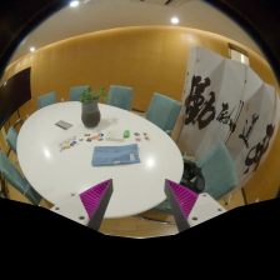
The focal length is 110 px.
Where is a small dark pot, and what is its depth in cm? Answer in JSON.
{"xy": [90, 118], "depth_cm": 94.7}
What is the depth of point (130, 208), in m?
0.49
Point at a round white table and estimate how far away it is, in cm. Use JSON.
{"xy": [75, 169], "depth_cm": 63.0}
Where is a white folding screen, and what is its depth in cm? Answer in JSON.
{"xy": [225, 113], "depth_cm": 107.0}
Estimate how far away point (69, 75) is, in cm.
256.4
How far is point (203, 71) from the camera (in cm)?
101.4
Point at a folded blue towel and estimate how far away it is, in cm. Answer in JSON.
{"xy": [115, 154], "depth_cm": 77.0}
